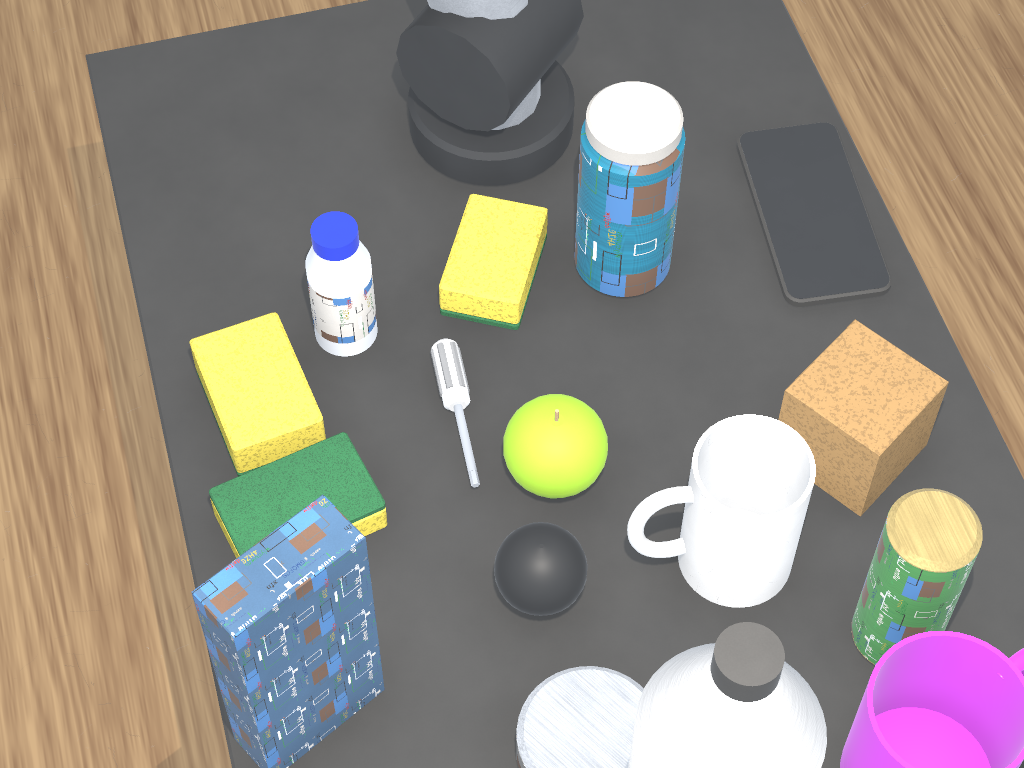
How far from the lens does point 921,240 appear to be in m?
2.178

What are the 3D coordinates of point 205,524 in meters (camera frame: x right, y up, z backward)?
(-0.194, -0.089, -1.182)

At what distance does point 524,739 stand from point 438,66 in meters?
0.469

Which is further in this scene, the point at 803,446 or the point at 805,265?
the point at 805,265

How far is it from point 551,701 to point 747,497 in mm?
193

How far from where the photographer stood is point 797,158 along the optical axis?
52.93 inches

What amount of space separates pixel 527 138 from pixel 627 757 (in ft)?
1.537

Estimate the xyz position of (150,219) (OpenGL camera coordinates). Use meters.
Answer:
(-0.256, 0.116, -1.321)

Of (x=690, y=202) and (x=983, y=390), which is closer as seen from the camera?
(x=690, y=202)

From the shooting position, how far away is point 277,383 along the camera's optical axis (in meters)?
1.198

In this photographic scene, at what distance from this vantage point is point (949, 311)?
2.120 meters

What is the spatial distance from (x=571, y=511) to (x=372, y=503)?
12.8 centimetres

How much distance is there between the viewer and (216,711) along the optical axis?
184.2 cm

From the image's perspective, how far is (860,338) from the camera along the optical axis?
117.4cm

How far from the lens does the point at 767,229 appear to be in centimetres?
130.8

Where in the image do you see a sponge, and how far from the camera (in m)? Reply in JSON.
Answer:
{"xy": [296, 487], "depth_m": 1.164}

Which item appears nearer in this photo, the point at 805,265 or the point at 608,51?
the point at 805,265

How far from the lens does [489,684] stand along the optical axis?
112.1 cm
